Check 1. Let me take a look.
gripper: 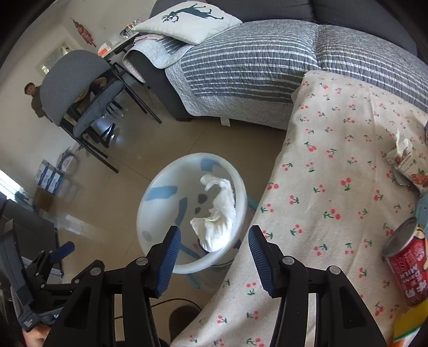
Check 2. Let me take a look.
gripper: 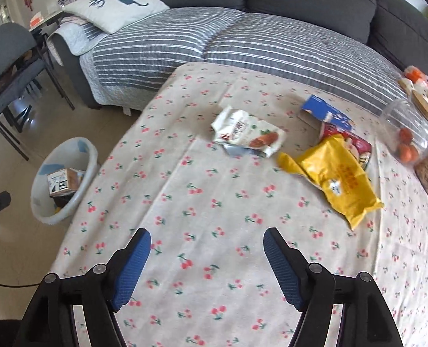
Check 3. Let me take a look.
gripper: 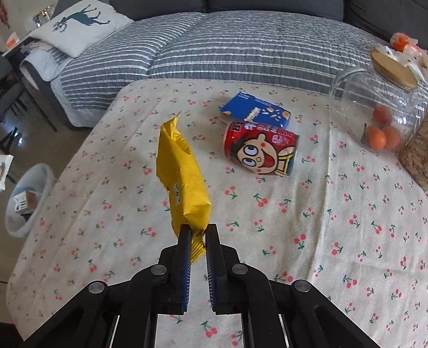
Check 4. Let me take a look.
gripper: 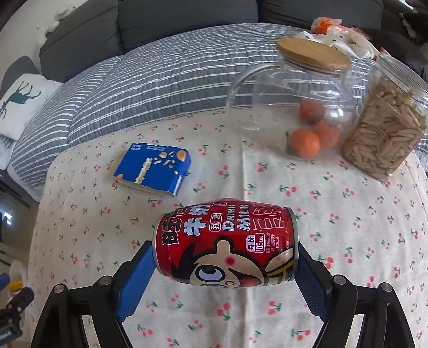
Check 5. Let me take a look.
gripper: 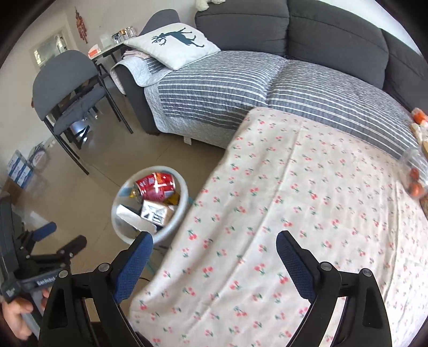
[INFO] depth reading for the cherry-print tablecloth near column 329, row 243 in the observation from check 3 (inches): 7.2
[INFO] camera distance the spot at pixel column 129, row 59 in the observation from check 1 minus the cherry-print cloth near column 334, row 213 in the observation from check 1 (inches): 15.3
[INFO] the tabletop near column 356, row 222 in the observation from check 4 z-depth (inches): 6.0
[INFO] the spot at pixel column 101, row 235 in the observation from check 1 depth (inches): 29.7
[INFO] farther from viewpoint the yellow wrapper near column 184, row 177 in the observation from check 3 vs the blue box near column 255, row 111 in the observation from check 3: blue box
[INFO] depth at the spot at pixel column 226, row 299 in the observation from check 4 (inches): 5.4
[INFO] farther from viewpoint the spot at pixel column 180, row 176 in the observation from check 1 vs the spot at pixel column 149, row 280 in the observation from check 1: spot at pixel column 180, row 176 in the observation from check 1
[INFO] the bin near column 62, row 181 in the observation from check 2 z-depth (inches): 8.5
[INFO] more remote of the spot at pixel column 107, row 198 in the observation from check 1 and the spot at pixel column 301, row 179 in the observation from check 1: spot at pixel column 107, row 198 in the observation from check 1
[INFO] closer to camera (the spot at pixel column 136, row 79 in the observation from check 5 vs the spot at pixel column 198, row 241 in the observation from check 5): spot at pixel column 198, row 241 in the observation from check 5
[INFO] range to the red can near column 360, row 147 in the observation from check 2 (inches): 7.7
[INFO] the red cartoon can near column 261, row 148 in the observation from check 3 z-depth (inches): 8.6
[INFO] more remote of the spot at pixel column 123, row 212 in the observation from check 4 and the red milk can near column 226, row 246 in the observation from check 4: spot at pixel column 123, row 212 in the observation from check 4
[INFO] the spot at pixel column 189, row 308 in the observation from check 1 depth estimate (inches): 16.2
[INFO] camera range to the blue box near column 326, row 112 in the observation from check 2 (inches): 10.2
